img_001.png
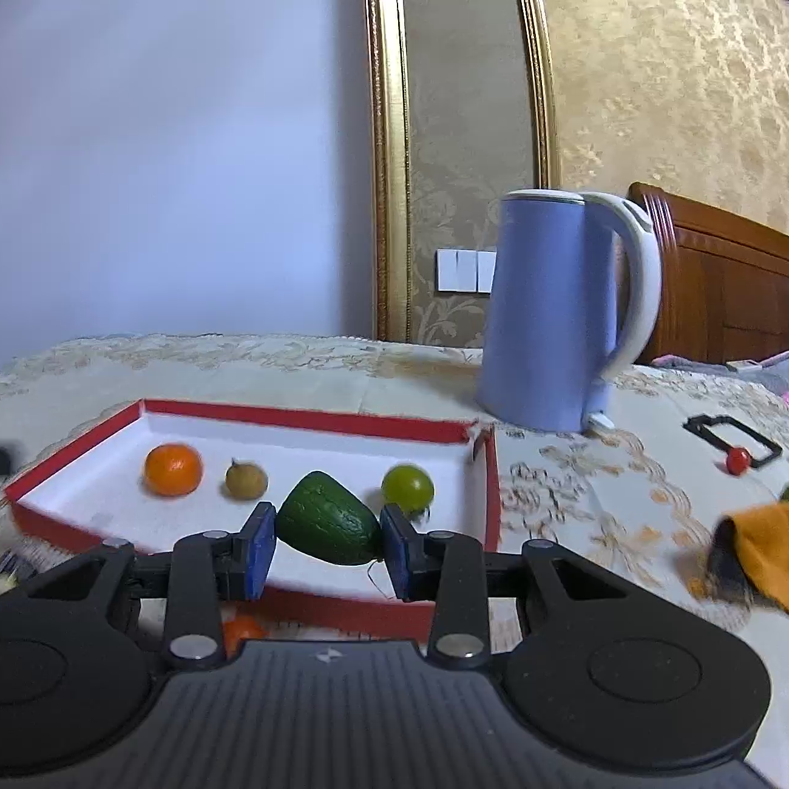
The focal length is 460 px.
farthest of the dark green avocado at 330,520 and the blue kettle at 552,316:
the blue kettle
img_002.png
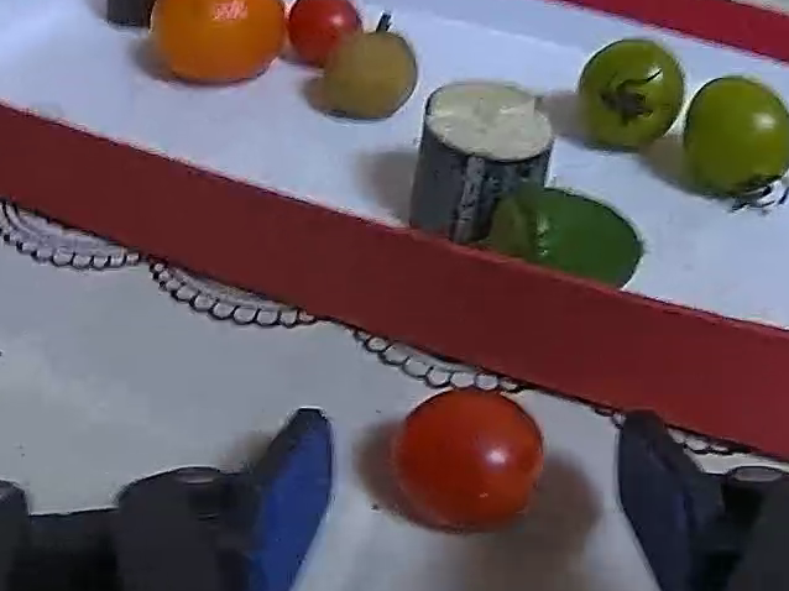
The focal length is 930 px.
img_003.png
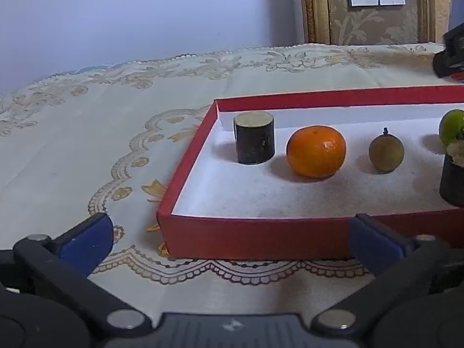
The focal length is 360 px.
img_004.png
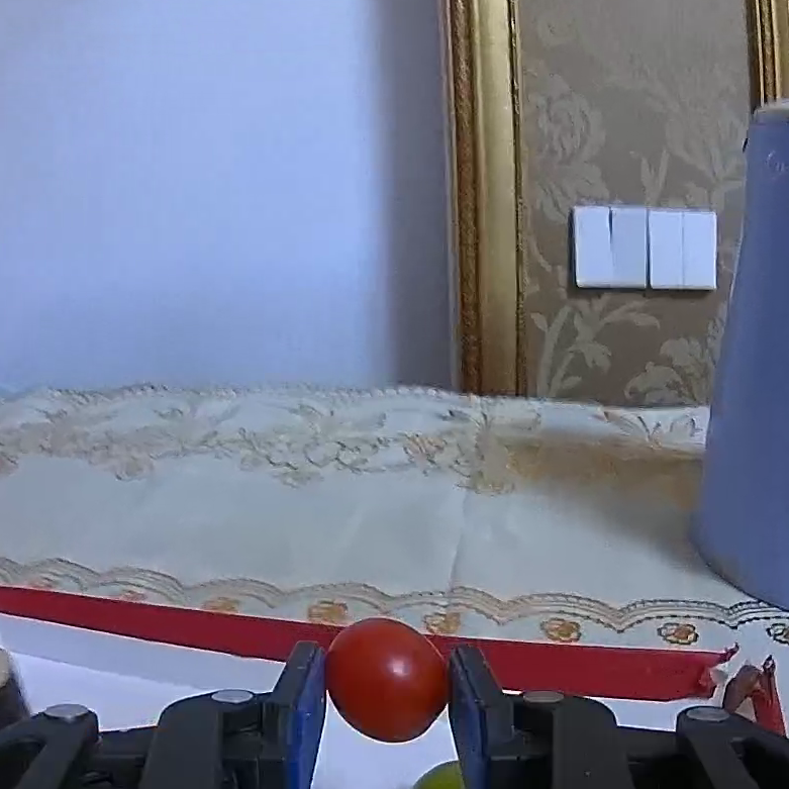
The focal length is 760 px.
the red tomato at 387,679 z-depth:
5.3 inches
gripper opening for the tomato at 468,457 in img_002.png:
1.1 inches
